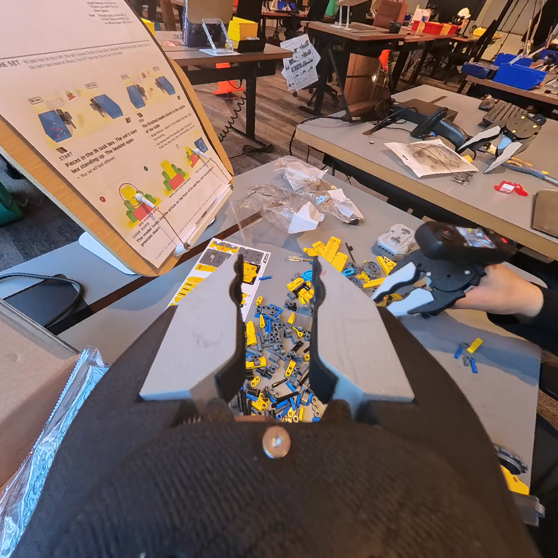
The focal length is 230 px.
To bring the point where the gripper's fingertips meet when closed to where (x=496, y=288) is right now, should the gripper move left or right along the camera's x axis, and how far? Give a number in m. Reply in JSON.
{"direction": "right", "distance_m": 0.282}

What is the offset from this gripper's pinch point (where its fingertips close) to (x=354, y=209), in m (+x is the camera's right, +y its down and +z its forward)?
(0.184, -0.154, 0.421)

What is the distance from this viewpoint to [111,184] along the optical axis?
28.8 cm

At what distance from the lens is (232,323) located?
84mm

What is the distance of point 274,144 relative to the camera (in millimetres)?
2353

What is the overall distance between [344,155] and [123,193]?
23.13 inches

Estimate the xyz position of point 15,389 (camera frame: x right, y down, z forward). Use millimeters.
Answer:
(-265, 111, 236)

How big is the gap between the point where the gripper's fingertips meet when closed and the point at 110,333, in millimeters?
328

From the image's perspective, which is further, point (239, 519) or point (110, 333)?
point (110, 333)

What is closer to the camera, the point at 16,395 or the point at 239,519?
the point at 239,519

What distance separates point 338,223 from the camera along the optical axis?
0.575m

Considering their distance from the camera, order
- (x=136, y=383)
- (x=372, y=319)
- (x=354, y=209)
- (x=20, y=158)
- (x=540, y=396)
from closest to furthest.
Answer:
(x=136, y=383)
(x=372, y=319)
(x=20, y=158)
(x=354, y=209)
(x=540, y=396)

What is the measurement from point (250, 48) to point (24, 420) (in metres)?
2.173

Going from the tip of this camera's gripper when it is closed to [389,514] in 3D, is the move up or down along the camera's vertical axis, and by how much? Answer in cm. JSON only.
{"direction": "down", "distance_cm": 5.6}

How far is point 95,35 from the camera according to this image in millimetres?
295

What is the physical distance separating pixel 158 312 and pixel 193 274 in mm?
91

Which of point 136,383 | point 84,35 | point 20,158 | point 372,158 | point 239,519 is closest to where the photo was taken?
point 239,519

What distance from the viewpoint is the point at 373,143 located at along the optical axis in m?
0.710

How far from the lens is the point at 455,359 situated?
1.247 ft

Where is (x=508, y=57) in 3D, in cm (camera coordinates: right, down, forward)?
(218.2, -210.2, 222.4)

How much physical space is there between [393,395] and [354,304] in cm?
3.7

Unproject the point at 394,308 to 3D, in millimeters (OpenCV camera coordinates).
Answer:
(177, 46, 359)

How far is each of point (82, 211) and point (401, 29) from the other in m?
5.038

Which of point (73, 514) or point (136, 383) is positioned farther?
point (136, 383)

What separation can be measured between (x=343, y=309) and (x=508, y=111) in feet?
5.013

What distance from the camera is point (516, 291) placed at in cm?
30.4

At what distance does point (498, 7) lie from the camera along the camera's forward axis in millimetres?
4301
